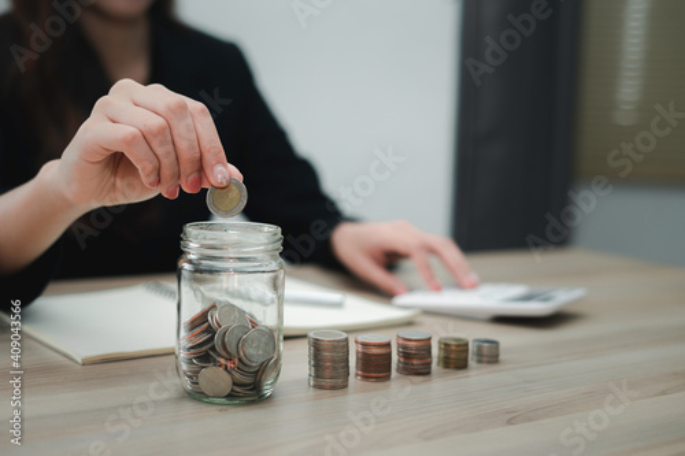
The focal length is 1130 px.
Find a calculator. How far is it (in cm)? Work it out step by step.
Pixel: (492, 300)
Endpoints: (392, 301), (585, 293)
Apparent span = √((585 − 392)² + (301 − 293)²) = 193 px
Real span ≈ 16.1 cm
Depth = focal length × real span / apparent span = 1130 × 16.1 / 193 = 94.3 cm
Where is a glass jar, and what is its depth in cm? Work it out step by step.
Pixel: (230, 311)
Endpoints: (228, 403), (232, 222)
Apparent span = √((232 − 228)² + (403 − 222)²) = 181 px
Real span ≈ 11.3 cm
Depth = focal length × real span / apparent span = 1130 × 11.3 / 181 = 70.5 cm
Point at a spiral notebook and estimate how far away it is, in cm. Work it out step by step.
Pixel: (156, 319)
Endpoints: (0, 315), (415, 311)
Apparent span = √((415 − 0)² + (315 − 311)²) = 415 px
Real span ≈ 31.7 cm
Depth = focal length × real span / apparent span = 1130 × 31.7 / 415 = 86.3 cm
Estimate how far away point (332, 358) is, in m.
0.73
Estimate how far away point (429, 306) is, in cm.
94.0
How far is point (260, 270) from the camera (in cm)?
71.4
